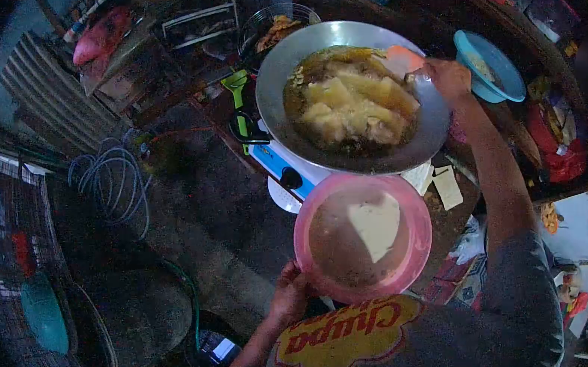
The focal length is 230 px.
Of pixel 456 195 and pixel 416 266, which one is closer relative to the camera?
pixel 416 266

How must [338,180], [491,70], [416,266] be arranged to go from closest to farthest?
1. [416,266]
2. [338,180]
3. [491,70]

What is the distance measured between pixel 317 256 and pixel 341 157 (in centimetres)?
19.1

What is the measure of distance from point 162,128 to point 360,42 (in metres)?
1.393

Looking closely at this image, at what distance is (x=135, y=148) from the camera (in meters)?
1.355

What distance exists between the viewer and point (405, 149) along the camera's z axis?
411mm

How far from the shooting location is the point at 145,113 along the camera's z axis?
54.19 inches

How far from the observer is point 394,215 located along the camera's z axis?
41.8 centimetres

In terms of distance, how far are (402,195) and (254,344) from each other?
38.9 centimetres

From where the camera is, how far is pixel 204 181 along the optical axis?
4.110 feet

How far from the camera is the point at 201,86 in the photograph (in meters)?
1.342

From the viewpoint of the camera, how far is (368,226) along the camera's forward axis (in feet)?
1.383

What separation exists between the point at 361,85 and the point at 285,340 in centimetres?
48.8

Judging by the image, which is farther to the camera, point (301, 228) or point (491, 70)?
point (491, 70)

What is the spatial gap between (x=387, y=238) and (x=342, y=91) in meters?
0.312

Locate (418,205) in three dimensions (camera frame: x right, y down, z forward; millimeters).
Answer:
(228, 41, 379)

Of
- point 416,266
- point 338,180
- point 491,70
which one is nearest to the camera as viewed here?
point 416,266

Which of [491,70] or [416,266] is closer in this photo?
[416,266]

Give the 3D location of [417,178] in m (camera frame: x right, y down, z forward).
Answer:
(0.311, -0.014, 0.521)

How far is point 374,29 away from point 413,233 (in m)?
0.467

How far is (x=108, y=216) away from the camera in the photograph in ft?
4.445

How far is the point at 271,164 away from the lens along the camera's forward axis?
1.783 feet

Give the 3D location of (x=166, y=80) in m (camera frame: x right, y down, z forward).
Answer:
(-0.942, -0.732, 1.354)
